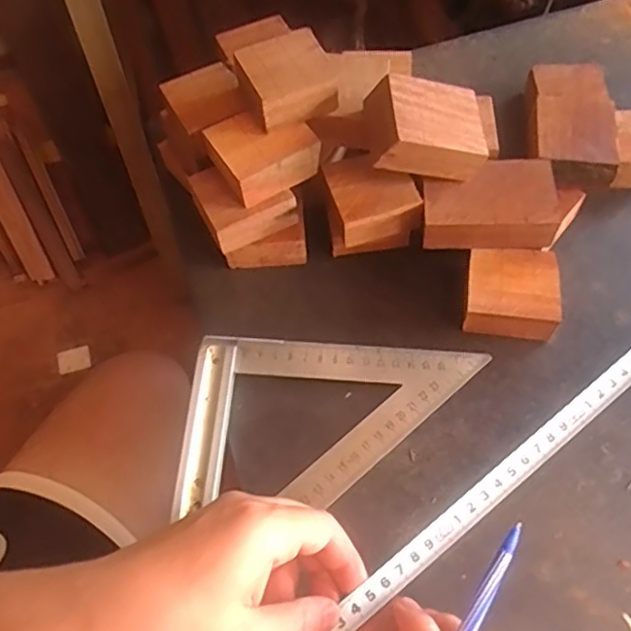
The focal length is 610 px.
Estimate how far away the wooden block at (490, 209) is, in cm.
41.3
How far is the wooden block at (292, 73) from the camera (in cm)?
40.8
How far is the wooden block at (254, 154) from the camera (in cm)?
41.2
